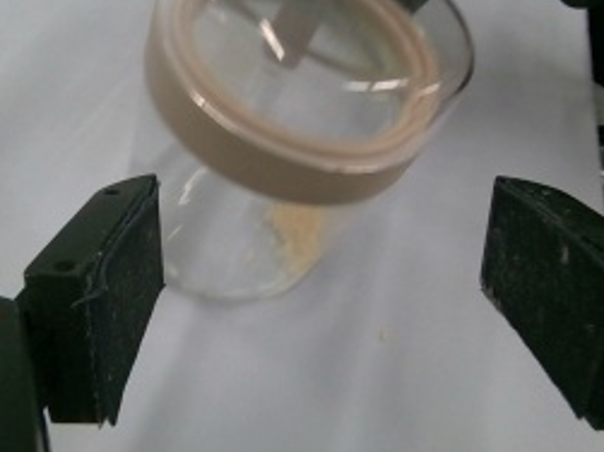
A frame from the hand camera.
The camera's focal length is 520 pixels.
<question>Looking at this photo, what's the depth of the jar seen at (x=289, y=145)? A rough figure will do.</question>
<answer>122 millimeters.</answer>
<question>Give the depth of the point at (x=287, y=318) relative to the camera. A rough figure will do.</question>
<answer>198 millimeters.</answer>
<question>Quick one: depth of the point at (x=518, y=200)? A rough figure will do.</question>
<answer>97 millimeters.</answer>
<question>Roughly how far is the jar seen at (x=289, y=145) from the point at (x=463, y=145) in the actual scene? A rough figure will do.</question>
<answer>182 millimeters.</answer>
